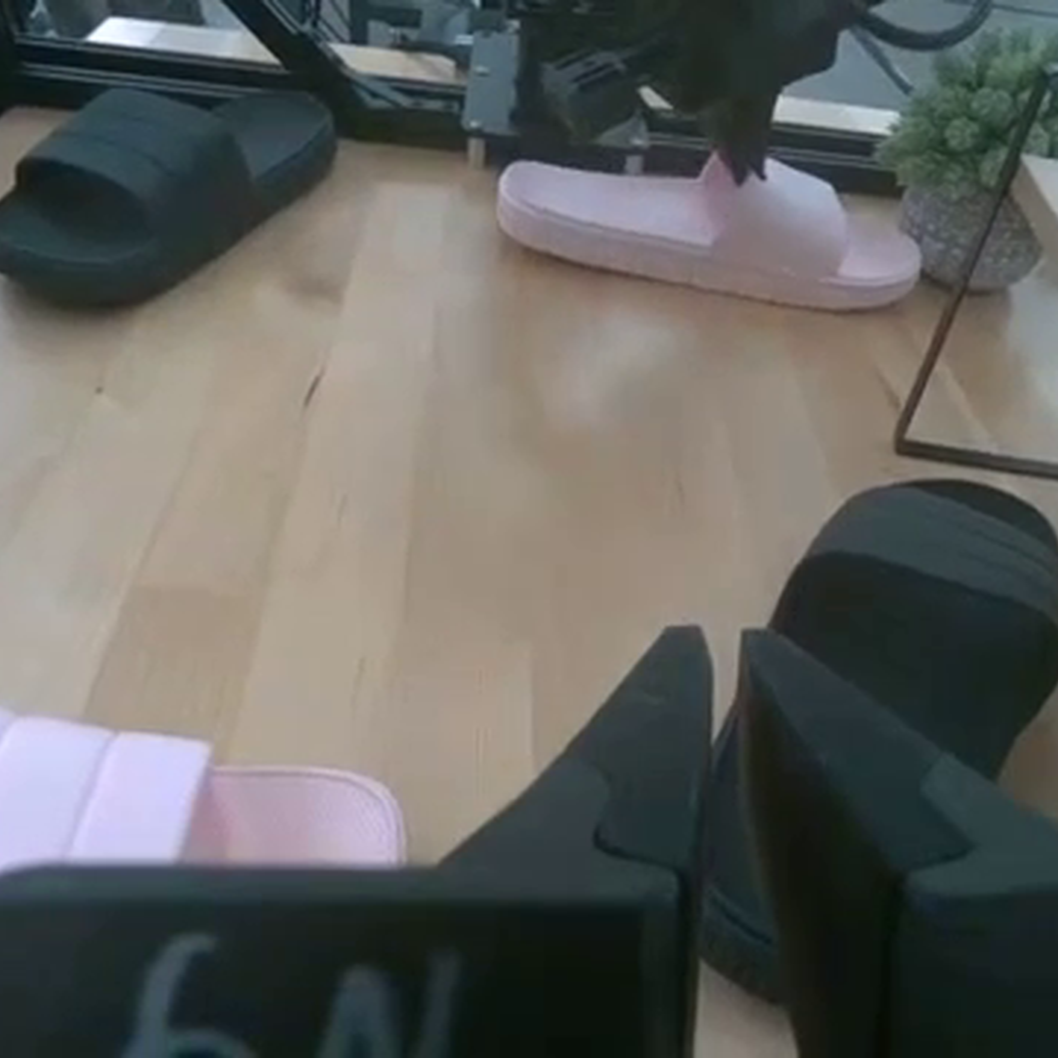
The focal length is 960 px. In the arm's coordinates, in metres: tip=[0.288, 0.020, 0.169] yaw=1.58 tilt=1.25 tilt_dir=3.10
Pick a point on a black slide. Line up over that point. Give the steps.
Black slide: pixel (933, 601)
Spot straight below the gripper: below the image
Error right in the image ≈ 0.101 m
Error up in the image ≈ 0.151 m
Image right, in the arm's axes = (cos(yaw), sin(yaw)) = (cos(1.58), sin(1.58)) = (-0.009, 1.000)
Image up, in the arm's axes = (-sin(yaw), cos(yaw)) = (-1.000, -0.009)
Move = error right × image right + error up × image up = 0.101 × (-0.009, 1.000) + 0.151 × (-1.000, -0.009) = (-0.152, 0.100) m
Target = tip + move = (0.288, 0.020) + (-0.152, 0.100) = (0.136, 0.120) m
Length of the move = √((-0.152)² + 0.100²) = 0.182 m
Lined up already (within 0.02 m)? 0.182 ≥ 0.02, so no
